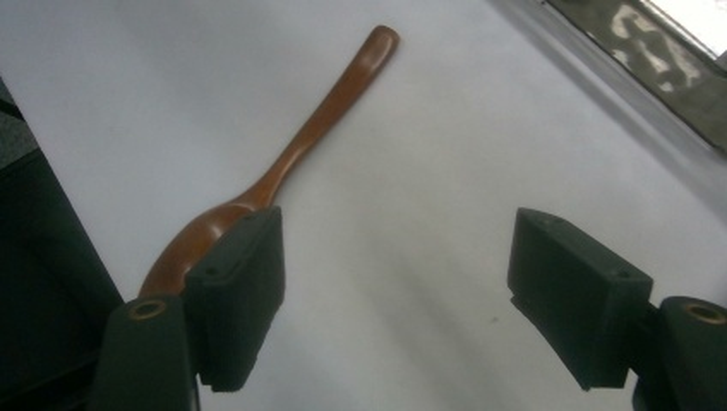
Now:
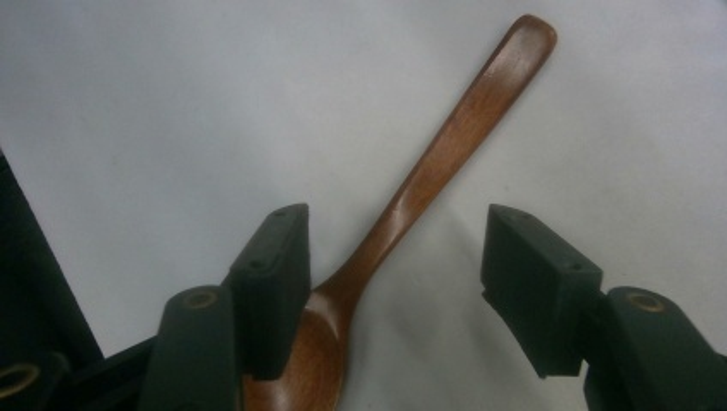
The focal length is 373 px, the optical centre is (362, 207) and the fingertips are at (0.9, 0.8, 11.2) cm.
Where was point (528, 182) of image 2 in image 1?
[387, 125]
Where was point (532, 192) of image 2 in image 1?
[390, 131]
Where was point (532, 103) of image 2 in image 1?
[387, 79]
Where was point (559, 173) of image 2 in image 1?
[406, 119]
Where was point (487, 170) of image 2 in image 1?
[359, 120]
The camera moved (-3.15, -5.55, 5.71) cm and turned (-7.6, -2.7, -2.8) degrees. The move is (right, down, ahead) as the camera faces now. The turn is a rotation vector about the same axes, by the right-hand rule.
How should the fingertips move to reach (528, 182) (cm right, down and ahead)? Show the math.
Same point in image 1: (387, 125)
Lens distortion: small
With the camera's turn undone = (387, 125) rotated by (7.6, 2.7, 2.8) degrees = (411, 73)
Disparity in x = 411 - 528 = -117 px
Pixels from centre = 411 - 362 = 49 px
Depth = (focal length * move right - pixels from centre * move ahead) / disparity = (373 * (-3.15) - 49 * 5.71) / (-117) = (-1174.95 - 279.79) / (-117) = -1454.74 / (-117) = 12.4 cm
Right of the camera = (x - centre x) * depth / focal length = (528 - 362) * 12.4 / 373 = 5.5 cm
Down from the camera = (y - centre y) * depth / focal length = (182 - 207) * 12.4 / 373 = -0.8 cm
Offset = (right, down, depth) - fingertips = (5.5, -0.8, 12.4) - (0.9, 0.8, 11.2) = (4.6, -1.6, 1.2) cm
Between the fingers? no
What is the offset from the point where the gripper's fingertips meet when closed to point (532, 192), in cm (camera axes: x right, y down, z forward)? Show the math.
Same point in image 1: (390, 131)
Lens distortion: small
With the camera's turn undone = (390, 131) rotated by (7.6, 2.7, 2.8) degrees = (414, 79)
Disparity in x = 414 - 532 = -118 px
Pixels from centre = 414 - 362 = 52 px
Depth = (focal length * move right - pixels from centre * move ahead) / disparity = (373 * (-3.15) - 52 * 5.71) / (-118) = (-1174.95 - 296.92) / (-118) = -1471.87 / (-118) = 12.5 cm
Right of the camera = (x - centre x) * depth / focal length = (532 - 362) * 12.5 / 373 = 5.7 cm
Down from the camera = (y - centre y) * depth / focal length = (192 - 207) * 12.5 / 373 = -0.5 cm
Offset = (right, down, depth) - fingertips = (5.7, -0.5, 12.5) - (0.9, 0.8, 11.2) = (4.8, -1.3, 1.3) cm
Between the fingers? no
